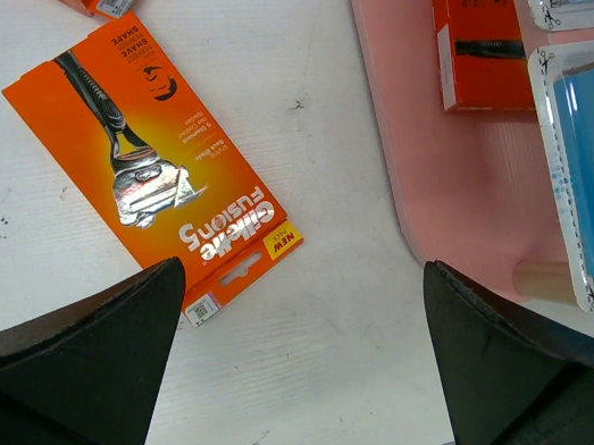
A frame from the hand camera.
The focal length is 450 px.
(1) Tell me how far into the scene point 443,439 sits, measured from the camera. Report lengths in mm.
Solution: approx. 360 mm
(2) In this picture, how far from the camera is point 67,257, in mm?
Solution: approx. 315 mm
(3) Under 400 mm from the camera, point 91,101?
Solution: yes
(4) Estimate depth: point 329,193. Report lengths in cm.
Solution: approx. 34.8 cm
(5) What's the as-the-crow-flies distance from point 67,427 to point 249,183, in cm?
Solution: approx. 24.0 cm
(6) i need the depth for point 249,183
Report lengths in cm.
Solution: approx. 31.4 cm
